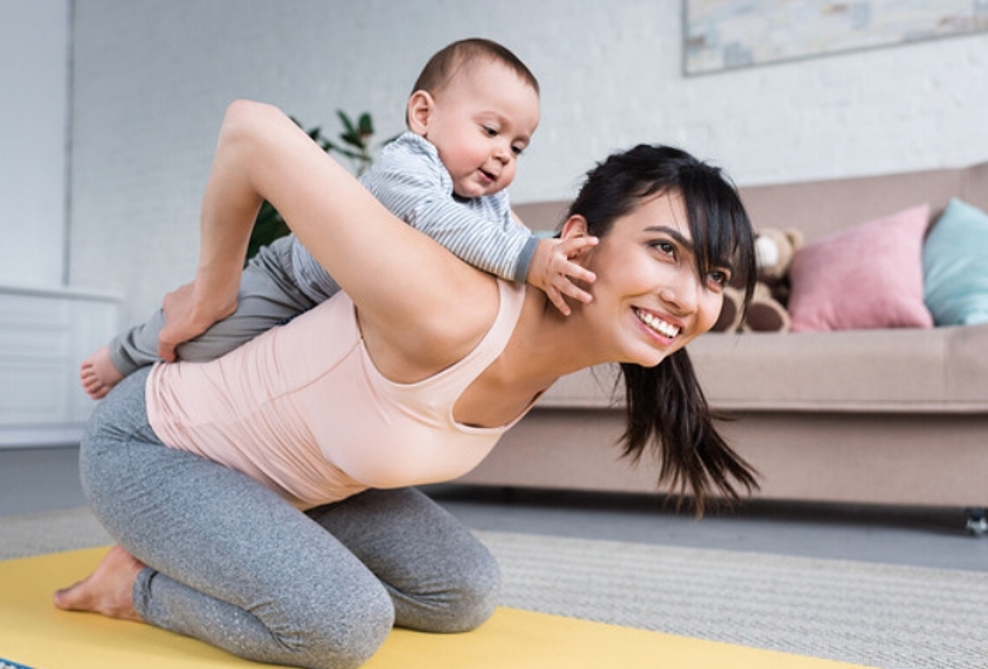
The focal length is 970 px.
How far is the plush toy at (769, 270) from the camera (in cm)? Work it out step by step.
Opposite edges: (765, 228), (765, 333)
Real size ≈ 31.9 cm
Apparent size = 333 - 228 = 105 px
Depth = focal length × real size / apparent size = 970 × 31.9 / 105 = 294.7 cm
